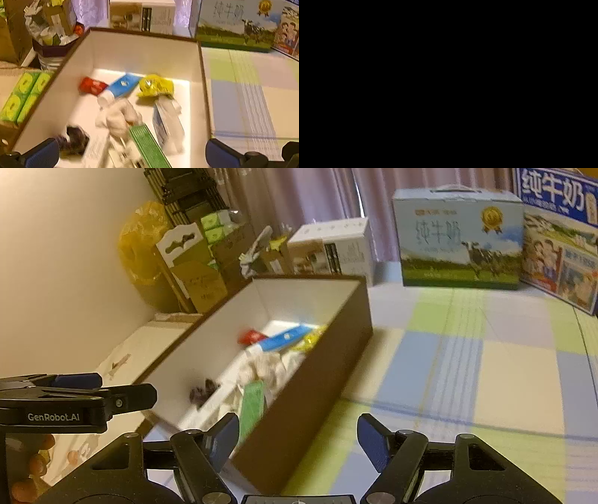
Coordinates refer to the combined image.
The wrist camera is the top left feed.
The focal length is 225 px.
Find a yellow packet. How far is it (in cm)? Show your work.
Location: (155, 85)
Edges: (138, 86), (174, 85)
Span in pixels = sqrt((174 - 138)^2 + (86 - 85)^2) = 36 px
Physical span ≈ 8.0 cm
Depth = focal length * physical span / span in pixels = 225 * 8.0 / 36 = 50.0 cm
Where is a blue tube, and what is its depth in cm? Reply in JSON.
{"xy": [119, 89], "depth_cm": 46.5}
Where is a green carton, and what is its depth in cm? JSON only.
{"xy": [153, 161], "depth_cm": 30.2}
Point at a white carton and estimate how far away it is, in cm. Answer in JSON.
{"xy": [141, 12], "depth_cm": 58.7}
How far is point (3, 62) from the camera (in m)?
1.036
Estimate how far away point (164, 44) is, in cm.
47.9
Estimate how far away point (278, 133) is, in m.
0.406
